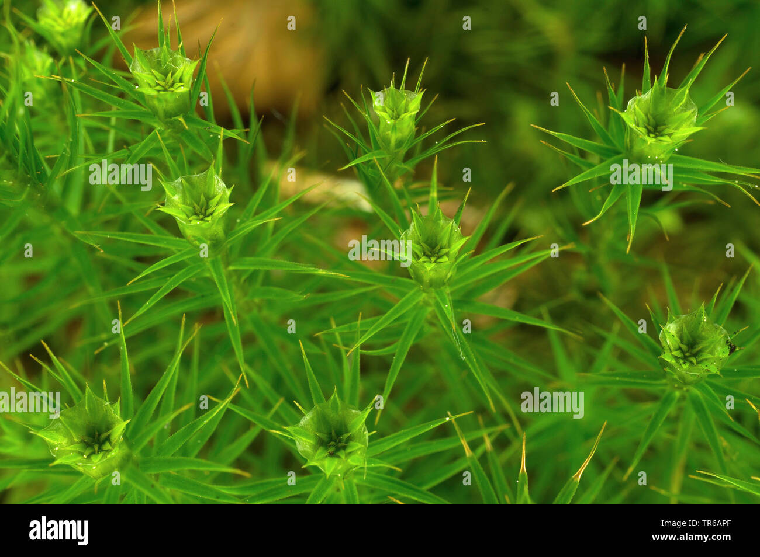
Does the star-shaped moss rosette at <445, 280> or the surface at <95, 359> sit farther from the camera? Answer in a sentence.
The surface at <95, 359>, it's more distant.
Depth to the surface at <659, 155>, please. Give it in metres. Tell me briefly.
About 0.063 meters from the camera.
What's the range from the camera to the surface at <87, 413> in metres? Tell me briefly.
0.059 meters from the camera.
